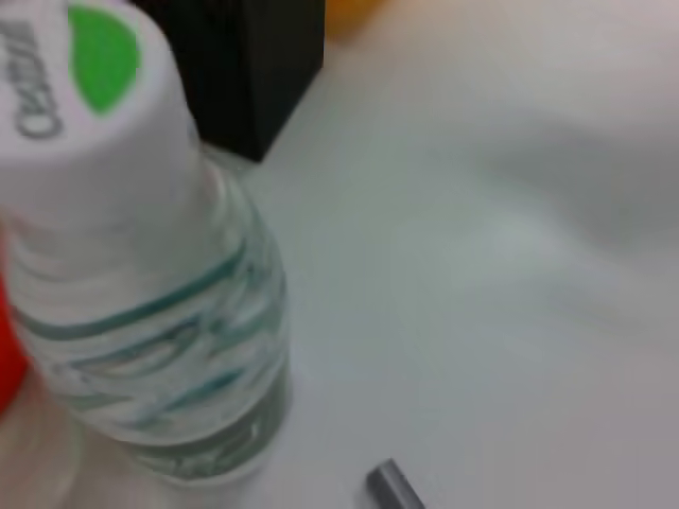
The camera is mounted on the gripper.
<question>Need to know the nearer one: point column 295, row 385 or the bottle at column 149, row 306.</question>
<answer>The bottle at column 149, row 306</answer>
